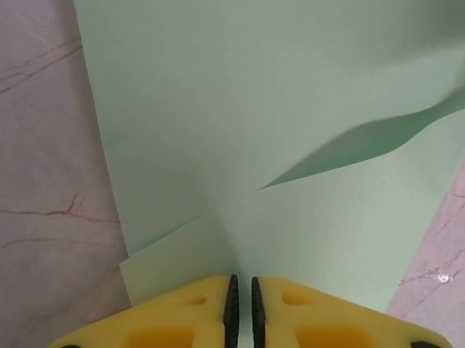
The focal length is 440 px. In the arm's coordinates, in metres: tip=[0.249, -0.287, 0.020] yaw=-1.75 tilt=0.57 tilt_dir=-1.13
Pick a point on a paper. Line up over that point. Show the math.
Paper: pixel (269, 32)
Going straight down, the gripper lands at: (240, 295)
Offset right in the image ≈ 0.006 m
Offset up in the image ≈ 0.056 m
Image right, in the arm's axes = (cos(yaw), sin(yaw)) = (cos(-1.75), sin(-1.75)) = (-0.178, -0.984)
Image up, in the arm's axes = (-sin(yaw), cos(yaw)) = (0.984, -0.178)
Move = offset right × image right + offset up × image up = 0.006 × (-0.178, -0.984) + 0.056 × (0.984, -0.178) = (0.054, -0.016) m
New position = tip + move = (0.249, -0.287) + (0.054, -0.016) = (0.303, -0.303) m
Length of the move = √(0.054² + (-0.016)²) = 0.056 m
Lined up already (within 0.02 m)? 0.056 ≥ 0.02, so no
